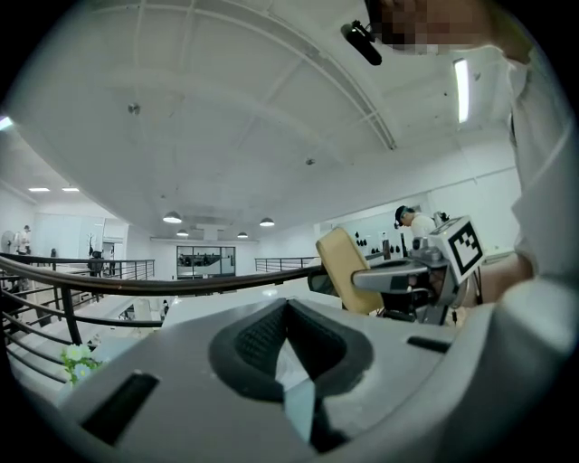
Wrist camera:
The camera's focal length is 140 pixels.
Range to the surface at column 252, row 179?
About 401.3 cm.
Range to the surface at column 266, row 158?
About 326.5 cm.
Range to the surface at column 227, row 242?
About 601.6 cm.
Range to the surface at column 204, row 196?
About 430.4 cm.
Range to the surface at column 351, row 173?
About 354.9 cm.
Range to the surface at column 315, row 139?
About 267.1 cm.
